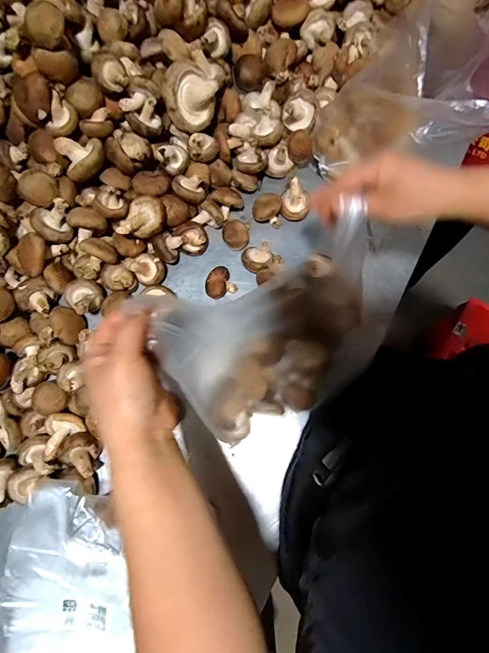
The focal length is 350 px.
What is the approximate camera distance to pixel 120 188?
470 mm

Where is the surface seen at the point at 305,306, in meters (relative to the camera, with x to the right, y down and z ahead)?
(0.078, -0.026, 0.445)

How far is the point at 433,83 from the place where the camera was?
1.673 ft

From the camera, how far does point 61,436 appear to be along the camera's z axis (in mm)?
426

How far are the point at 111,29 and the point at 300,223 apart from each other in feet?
1.12

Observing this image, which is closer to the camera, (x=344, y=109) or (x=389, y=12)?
(x=344, y=109)

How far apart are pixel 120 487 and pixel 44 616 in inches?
11.88

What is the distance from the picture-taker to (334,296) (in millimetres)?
433

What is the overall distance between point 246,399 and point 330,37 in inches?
22.04

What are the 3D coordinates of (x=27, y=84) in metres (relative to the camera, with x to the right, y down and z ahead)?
(-0.249, -0.277, 0.400)

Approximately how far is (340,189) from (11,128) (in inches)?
17.20

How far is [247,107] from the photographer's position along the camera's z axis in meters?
0.52

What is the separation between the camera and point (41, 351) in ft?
1.48

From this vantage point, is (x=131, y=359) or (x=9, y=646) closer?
(x=131, y=359)

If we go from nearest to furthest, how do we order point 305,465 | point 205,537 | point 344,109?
point 205,537, point 305,465, point 344,109

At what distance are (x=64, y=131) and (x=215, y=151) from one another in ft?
0.62

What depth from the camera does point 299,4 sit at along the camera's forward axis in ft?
1.67

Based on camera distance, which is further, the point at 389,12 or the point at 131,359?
the point at 389,12

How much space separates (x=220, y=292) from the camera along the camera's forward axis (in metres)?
0.47

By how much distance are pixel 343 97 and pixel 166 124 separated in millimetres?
244

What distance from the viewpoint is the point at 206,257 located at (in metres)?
0.52

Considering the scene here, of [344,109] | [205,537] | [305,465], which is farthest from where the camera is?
[344,109]

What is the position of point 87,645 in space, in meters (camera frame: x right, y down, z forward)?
(-0.175, 0.355, 0.390)
